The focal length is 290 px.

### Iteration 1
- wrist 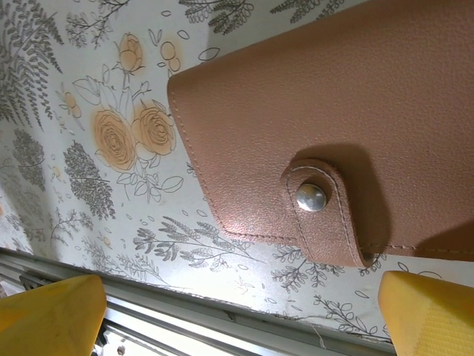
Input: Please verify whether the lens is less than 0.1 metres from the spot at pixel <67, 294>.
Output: Yes.

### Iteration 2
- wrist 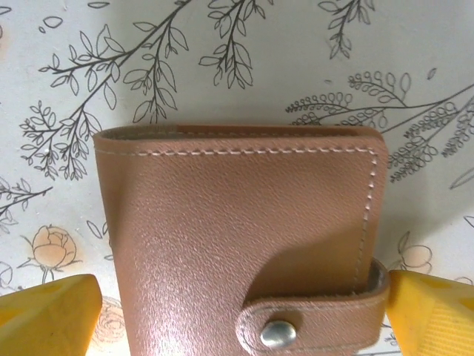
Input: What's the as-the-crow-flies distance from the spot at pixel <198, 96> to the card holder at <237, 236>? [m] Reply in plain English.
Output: The spot at pixel <198, 96> and the card holder at <237, 236> sit about 0.041 metres from each other.

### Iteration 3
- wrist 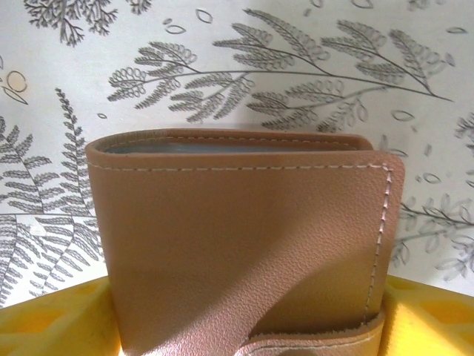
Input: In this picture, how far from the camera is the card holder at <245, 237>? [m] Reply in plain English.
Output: From the lens, the card holder at <245, 237> is about 0.064 metres away.
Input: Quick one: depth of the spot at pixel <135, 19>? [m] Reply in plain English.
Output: The distance between the lens and the spot at pixel <135, 19> is 0.094 metres.
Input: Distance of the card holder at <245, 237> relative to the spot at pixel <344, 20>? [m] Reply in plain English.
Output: Straight-line distance, the spot at pixel <344, 20> to the card holder at <245, 237>: 0.072 metres.
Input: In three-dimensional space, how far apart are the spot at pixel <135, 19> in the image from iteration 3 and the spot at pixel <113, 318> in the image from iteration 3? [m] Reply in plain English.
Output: Taking depth into account, the spot at pixel <135, 19> in the image from iteration 3 and the spot at pixel <113, 318> in the image from iteration 3 are 0.093 metres apart.

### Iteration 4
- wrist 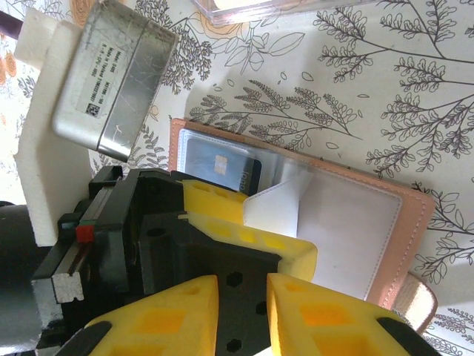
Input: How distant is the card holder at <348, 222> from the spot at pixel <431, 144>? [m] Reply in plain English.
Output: The distance from the spot at pixel <431, 144> to the card holder at <348, 222> is 0.053 metres.
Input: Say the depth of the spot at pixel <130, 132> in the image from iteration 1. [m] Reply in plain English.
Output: The picture puts the spot at pixel <130, 132> in the image from iteration 1 at a depth of 0.166 metres.
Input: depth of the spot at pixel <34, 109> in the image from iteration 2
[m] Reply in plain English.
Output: The spot at pixel <34, 109> in the image from iteration 2 sits 0.087 metres from the camera.
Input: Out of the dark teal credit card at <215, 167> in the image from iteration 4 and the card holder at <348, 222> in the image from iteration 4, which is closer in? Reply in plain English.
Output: From the camera's viewpoint, the closer of the dark teal credit card at <215, 167> in the image from iteration 4 and the card holder at <348, 222> in the image from iteration 4 is the card holder.
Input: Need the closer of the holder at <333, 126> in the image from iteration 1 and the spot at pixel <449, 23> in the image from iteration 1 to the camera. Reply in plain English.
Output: Between the spot at pixel <449, 23> in the image from iteration 1 and the holder at <333, 126> in the image from iteration 1, the nearer to the camera turns out to be the spot at pixel <449, 23> in the image from iteration 1.
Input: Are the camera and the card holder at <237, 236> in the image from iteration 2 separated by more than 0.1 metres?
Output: No.
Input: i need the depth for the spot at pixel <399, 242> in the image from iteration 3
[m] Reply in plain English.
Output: Relative to the camera, the spot at pixel <399, 242> in the image from iteration 3 sits at a depth of 0.102 metres.
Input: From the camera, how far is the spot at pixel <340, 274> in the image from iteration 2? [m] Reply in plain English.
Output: The distance between the camera and the spot at pixel <340, 274> in the image from iteration 2 comes out to 0.077 metres.
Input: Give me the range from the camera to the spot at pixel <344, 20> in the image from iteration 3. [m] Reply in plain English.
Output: The estimated depth of the spot at pixel <344, 20> in the image from iteration 3 from the camera is 0.087 metres.
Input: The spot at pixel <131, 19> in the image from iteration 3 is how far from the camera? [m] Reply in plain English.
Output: The camera sees the spot at pixel <131, 19> in the image from iteration 3 at a depth of 0.094 metres.
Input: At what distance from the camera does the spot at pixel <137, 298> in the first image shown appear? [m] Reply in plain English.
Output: The distance from the camera to the spot at pixel <137, 298> in the first image shown is 0.239 metres.
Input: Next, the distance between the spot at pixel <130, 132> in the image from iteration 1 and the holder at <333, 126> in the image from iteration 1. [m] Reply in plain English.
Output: The real-world distance between the spot at pixel <130, 132> in the image from iteration 1 and the holder at <333, 126> in the image from iteration 1 is approximately 0.122 metres.
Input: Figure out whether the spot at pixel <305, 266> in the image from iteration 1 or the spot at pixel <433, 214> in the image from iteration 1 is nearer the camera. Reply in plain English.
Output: Between the spot at pixel <433, 214> in the image from iteration 1 and the spot at pixel <305, 266> in the image from iteration 1, the one that comes first in depth is the spot at pixel <433, 214> in the image from iteration 1.
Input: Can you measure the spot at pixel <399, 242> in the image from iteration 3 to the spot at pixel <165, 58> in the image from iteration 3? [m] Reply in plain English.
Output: Straight-line distance, the spot at pixel <399, 242> in the image from iteration 3 to the spot at pixel <165, 58> in the image from iteration 3: 0.103 metres.
